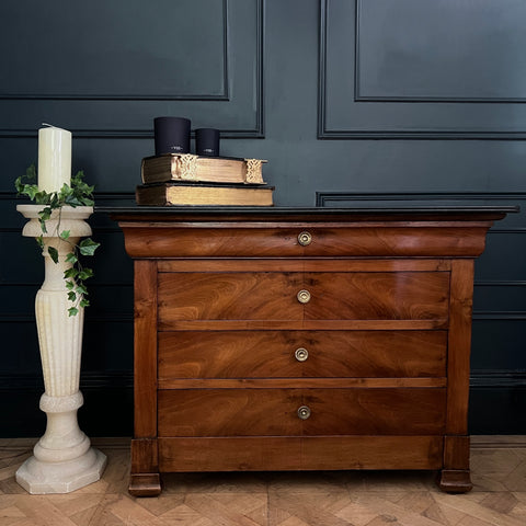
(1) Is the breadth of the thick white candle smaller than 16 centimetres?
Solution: Yes.
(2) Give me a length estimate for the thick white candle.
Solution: About 19 centimetres.
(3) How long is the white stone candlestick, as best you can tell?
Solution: About 84 centimetres.
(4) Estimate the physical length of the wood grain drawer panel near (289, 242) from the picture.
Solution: About 100 centimetres.
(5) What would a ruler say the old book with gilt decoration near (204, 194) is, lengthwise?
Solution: About 40 centimetres.
